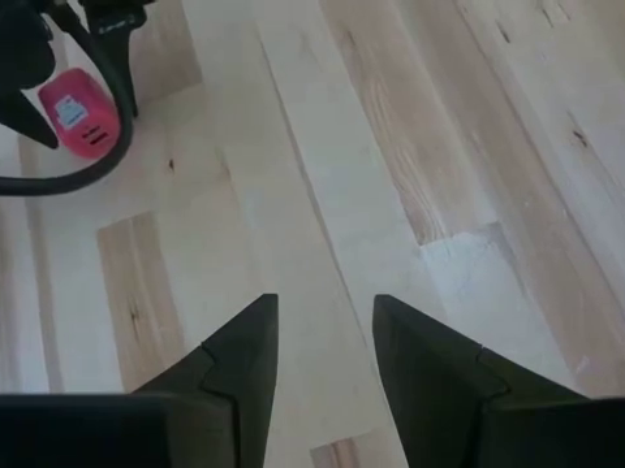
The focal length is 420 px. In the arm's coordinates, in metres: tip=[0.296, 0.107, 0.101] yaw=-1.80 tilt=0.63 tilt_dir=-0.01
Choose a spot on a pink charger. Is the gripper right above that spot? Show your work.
Pink charger: at (81, 111)
Spot straight below the gripper: (344, 328)
Gap right in the picture ≈ -0.147 m
Gap up in the picture ≈ 0.124 m
Picture right, in the arm's axes = (cos(yaw), sin(yaw)) = (cos(-1.80), sin(-1.80)) = (-0.227, -0.974)
Picture up, in the arm's axes = (-sin(yaw), cos(yaw)) = (0.974, -0.227)
Move = gap right · picture right + gap up · picture up = -0.147 · (-0.227, -0.974) + 0.124 · (0.974, -0.227) = (0.154, 0.115) m
Target = tip + move = (0.296, 0.107) + (0.154, 0.115) = (0.450, 0.222) m
Length of the move = √(0.154² + 0.115²) = 0.192 m
Lined up (within 0.02 m)? 0.192 ≥ 0.02, so no
